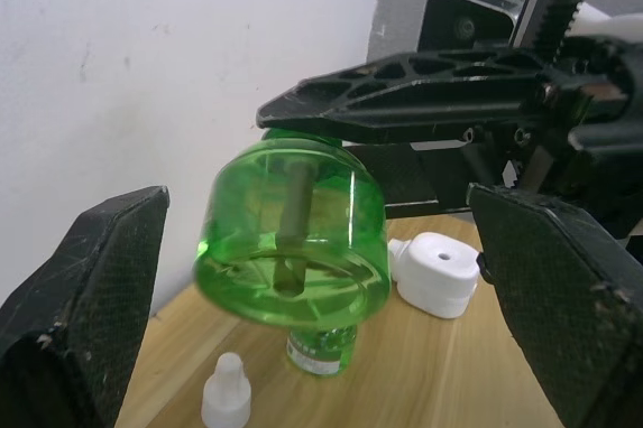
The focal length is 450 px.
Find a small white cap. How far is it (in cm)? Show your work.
Position in the image: (226, 405)
Opposite edges: (203, 392), (250, 392)
Size in the image = 250 - 203 = 47 px
Real size ≈ 2.6 cm
Depth = focal length × real size / size in the image = 450 × 2.6 / 47 = 24.9 cm
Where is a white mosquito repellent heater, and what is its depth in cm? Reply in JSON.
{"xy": [435, 272], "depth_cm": 33.9}
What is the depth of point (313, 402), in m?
0.260
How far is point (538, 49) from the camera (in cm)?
12.4
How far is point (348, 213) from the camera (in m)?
0.105
